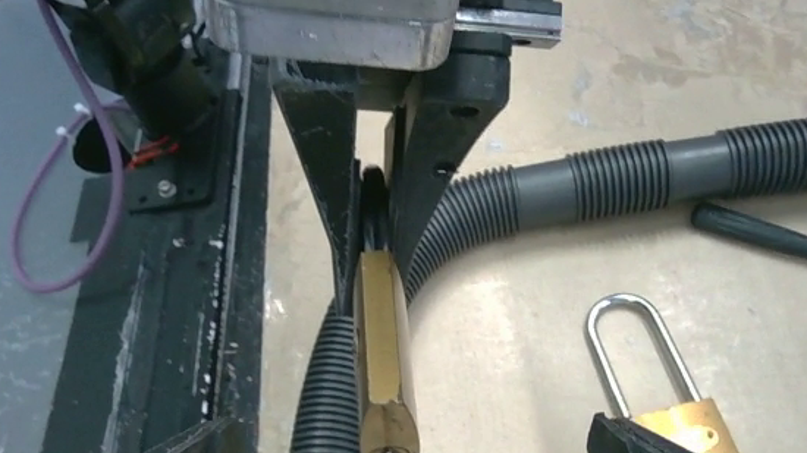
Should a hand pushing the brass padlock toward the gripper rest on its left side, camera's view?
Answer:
no
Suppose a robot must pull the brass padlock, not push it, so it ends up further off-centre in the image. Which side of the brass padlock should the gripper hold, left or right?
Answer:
right
